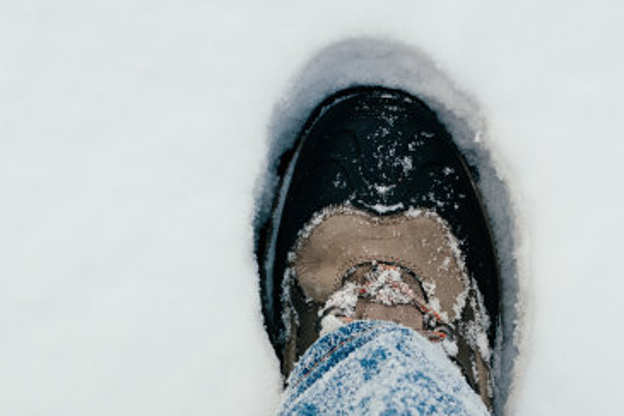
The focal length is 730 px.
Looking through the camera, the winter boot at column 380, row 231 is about 36.2 centimetres away.
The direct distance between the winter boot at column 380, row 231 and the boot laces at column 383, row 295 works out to 3.5 centimetres.
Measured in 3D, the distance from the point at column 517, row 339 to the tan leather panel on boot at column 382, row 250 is 7.7 centimetres.
